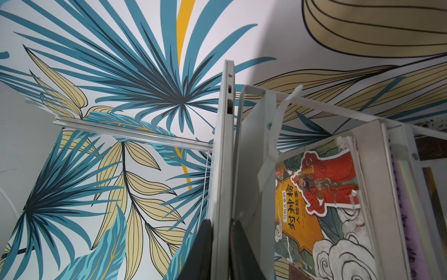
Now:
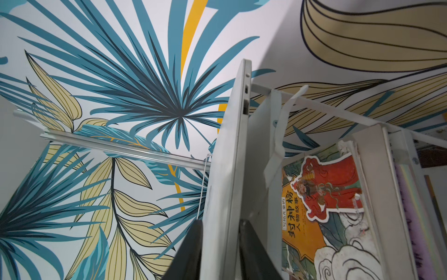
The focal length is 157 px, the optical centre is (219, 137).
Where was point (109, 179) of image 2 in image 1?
[120, 162]
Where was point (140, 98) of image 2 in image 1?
[140, 87]
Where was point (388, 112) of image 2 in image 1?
[397, 97]
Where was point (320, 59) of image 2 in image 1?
[323, 46]
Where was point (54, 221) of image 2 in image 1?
[77, 200]
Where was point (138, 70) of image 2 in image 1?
[135, 61]
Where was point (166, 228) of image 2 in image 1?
[176, 204]
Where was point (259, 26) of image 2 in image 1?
[256, 13]
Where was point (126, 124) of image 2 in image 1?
[131, 111]
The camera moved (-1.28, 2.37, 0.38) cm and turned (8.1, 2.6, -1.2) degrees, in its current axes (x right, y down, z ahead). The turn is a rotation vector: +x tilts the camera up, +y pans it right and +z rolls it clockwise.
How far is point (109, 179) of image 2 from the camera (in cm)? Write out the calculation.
Match in image 1: (120, 162)
Lens distortion: small
Corrected for the turn = (120, 162) rotated by (-8.1, -2.6, 1.2) degrees = (105, 184)
Disparity in y = 184 − 179 = 5 px, too small to triangulate
Depth ≈ 57.5 cm
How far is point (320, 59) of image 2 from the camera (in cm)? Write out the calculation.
Match in image 1: (323, 46)
Lens distortion: small, but non-square pixels can throw off triangulation
Depth ≈ 21.4 cm
